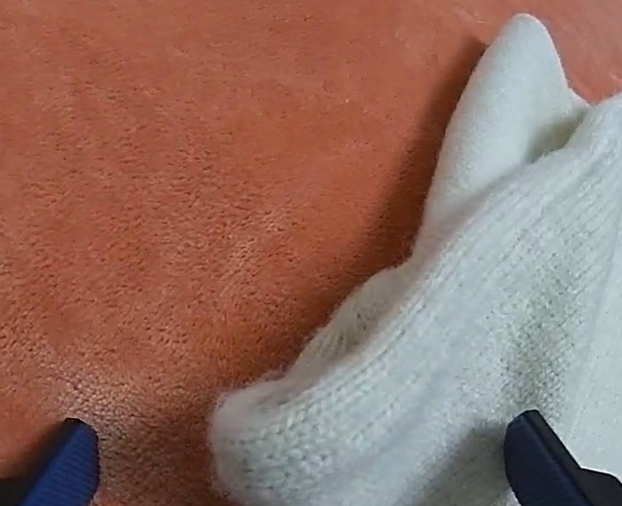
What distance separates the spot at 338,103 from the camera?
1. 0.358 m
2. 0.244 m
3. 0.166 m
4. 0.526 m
3.
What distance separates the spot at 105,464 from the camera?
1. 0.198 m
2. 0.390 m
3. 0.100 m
3.
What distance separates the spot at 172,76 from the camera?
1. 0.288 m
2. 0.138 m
2.
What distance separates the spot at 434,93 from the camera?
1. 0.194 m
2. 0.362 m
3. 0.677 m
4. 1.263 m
1.
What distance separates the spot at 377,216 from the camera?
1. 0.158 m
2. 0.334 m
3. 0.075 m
1.
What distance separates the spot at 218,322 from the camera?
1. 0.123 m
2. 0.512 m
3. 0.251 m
1.
